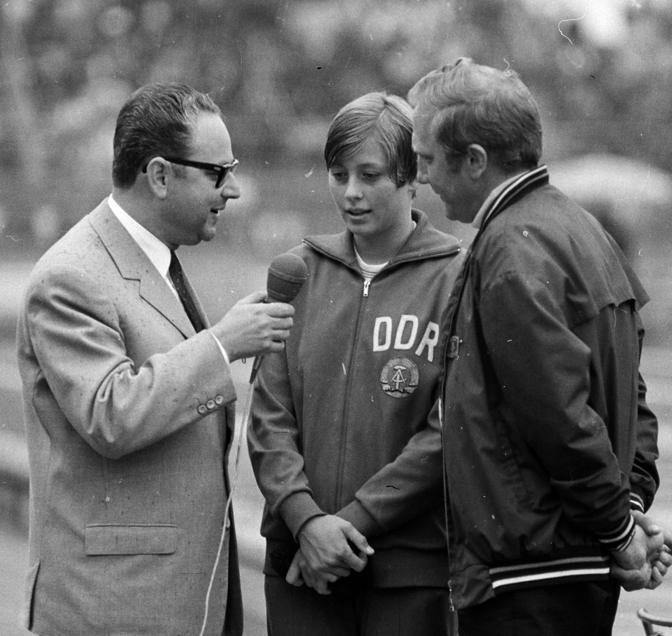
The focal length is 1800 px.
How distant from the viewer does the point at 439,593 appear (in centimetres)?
350

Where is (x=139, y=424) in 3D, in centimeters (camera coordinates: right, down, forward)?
(-34, 19, 316)

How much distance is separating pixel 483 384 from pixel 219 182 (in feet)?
2.06

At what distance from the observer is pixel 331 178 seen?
141 inches

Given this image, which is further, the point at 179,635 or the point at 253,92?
the point at 253,92

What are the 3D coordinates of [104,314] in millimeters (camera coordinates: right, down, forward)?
(-419, -6, 3272)

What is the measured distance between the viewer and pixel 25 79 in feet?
76.6

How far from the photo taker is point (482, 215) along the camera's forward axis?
3249mm

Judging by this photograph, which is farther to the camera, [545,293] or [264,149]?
[264,149]

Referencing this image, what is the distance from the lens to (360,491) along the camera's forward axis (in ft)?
11.3

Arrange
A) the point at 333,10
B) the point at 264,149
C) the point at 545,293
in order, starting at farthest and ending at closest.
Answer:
the point at 333,10 > the point at 264,149 > the point at 545,293

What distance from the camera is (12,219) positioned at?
20.3m

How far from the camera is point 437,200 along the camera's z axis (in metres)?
11.0

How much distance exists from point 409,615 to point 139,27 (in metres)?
21.7

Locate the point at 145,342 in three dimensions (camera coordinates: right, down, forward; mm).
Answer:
(-353, 46, 3334)

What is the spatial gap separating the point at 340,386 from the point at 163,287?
410mm

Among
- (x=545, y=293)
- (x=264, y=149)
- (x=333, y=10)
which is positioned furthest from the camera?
(x=333, y=10)

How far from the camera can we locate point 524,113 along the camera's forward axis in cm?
325

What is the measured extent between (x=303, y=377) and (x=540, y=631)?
74 cm

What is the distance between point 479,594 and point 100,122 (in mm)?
18521

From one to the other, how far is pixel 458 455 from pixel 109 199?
2.73ft

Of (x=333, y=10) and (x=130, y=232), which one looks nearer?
(x=130, y=232)

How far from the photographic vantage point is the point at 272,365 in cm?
364
